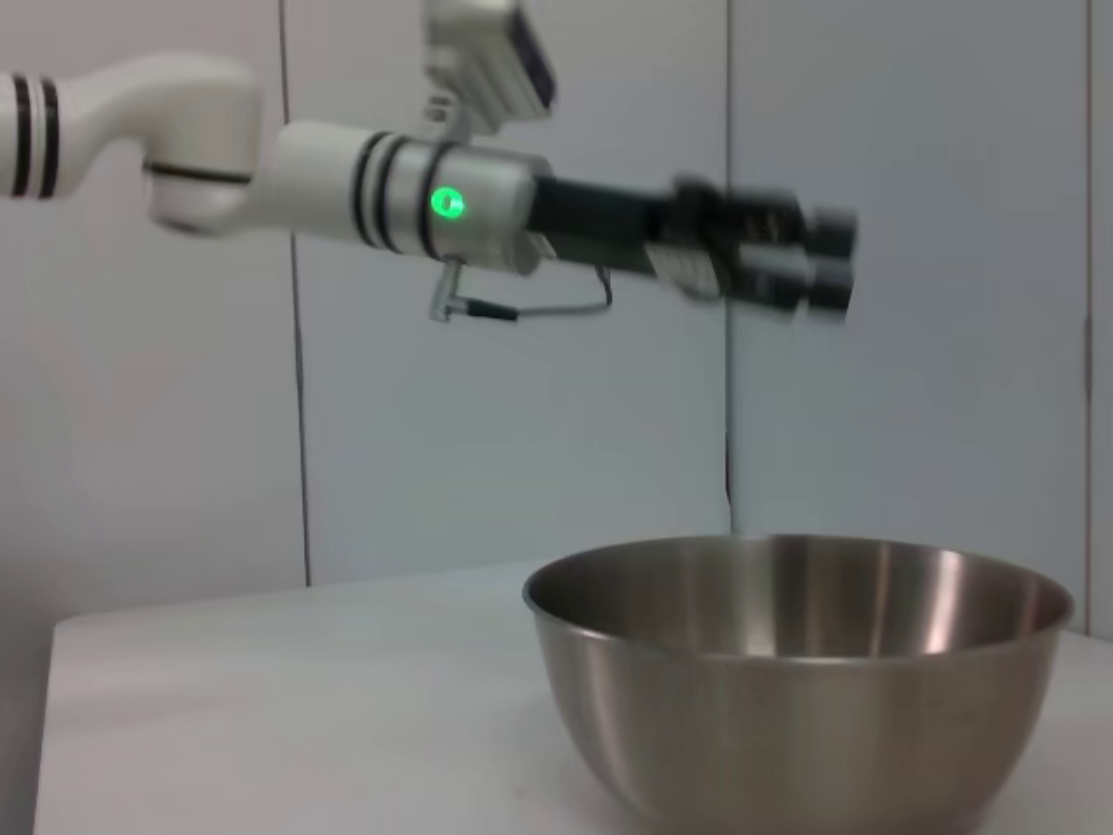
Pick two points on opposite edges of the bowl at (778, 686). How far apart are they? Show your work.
Physical size ≈ 18.9 cm
Opposite edges: (552, 685), (1046, 685)
Size in pixels = 1046 - 552 = 494 px
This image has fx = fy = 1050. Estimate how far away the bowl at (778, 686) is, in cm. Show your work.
Distance = focal length × physical size / size in pixels = 1050 × 18.9 / 494 = 40.2 cm
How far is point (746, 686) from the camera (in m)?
0.370
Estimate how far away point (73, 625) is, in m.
0.779
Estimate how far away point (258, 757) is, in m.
0.546
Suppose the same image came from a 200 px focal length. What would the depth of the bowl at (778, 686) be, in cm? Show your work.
Distance = focal length × physical size / size in pixels = 200 × 18.9 / 494 = 7.7 cm
